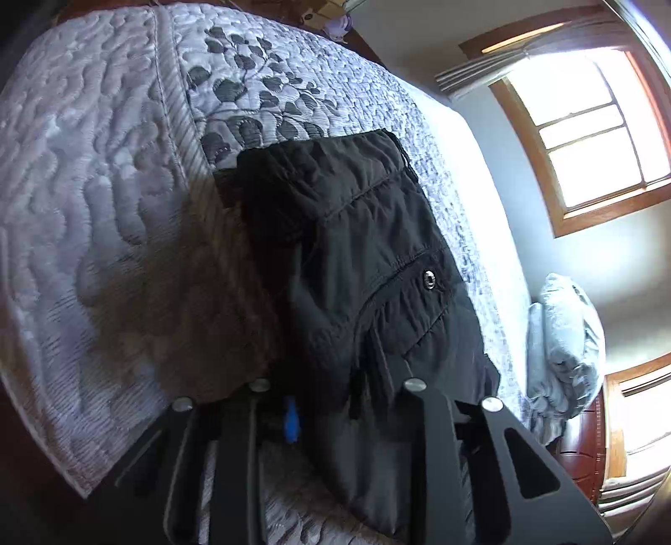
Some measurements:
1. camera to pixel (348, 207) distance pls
Around 12.7 cm.
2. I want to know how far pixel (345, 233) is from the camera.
Around 12.2 cm.
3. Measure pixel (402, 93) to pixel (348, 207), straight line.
Around 60.0 cm.
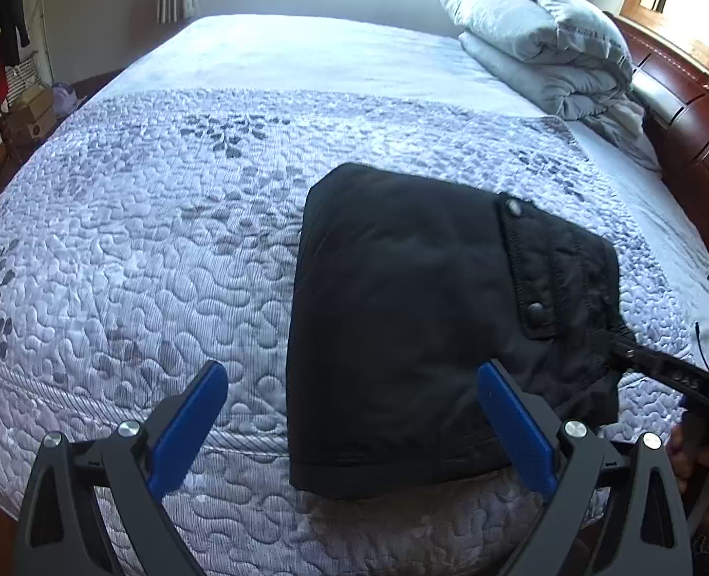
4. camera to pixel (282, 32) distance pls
Around 84.0 cm.
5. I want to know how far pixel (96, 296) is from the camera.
Around 23.4 cm.
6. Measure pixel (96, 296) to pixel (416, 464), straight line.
Around 31.3 cm.
